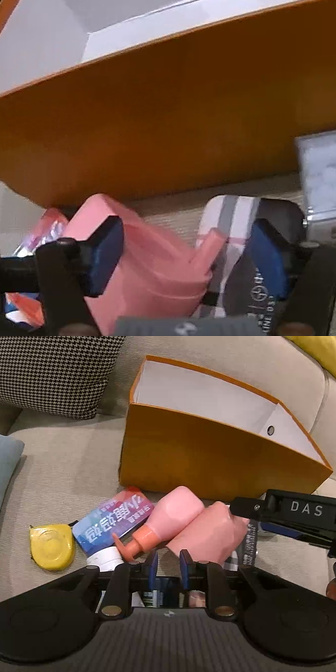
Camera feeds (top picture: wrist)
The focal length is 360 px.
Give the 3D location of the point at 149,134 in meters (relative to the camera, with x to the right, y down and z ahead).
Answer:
(-0.010, -0.017, 0.185)

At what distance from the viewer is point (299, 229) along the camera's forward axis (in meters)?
0.187

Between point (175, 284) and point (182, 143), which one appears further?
point (182, 143)

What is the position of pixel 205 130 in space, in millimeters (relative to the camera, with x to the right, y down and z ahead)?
(18, -18, 180)

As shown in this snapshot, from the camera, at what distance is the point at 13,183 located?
9.44 inches

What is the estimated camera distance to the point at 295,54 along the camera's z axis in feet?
0.442

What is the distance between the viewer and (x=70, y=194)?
9.88 inches

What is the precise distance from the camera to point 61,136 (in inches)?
7.44

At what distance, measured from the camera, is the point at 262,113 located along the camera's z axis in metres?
0.167

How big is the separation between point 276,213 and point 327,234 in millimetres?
31

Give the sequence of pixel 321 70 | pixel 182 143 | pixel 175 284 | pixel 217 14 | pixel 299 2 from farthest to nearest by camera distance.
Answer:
pixel 217 14 > pixel 182 143 > pixel 175 284 > pixel 321 70 > pixel 299 2

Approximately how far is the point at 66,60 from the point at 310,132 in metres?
0.245

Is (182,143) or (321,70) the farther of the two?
(182,143)

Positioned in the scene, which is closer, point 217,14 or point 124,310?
point 124,310

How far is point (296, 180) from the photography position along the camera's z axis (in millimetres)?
214

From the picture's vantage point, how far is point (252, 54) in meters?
0.136

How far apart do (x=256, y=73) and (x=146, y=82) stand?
47 millimetres

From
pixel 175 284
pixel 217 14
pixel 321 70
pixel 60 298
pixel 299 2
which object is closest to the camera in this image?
pixel 60 298

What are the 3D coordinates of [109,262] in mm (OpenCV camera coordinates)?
(-19, 30, 114)

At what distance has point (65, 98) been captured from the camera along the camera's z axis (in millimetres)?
163

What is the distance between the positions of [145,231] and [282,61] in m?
0.103

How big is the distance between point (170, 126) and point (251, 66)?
52 millimetres

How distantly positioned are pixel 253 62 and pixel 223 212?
93mm
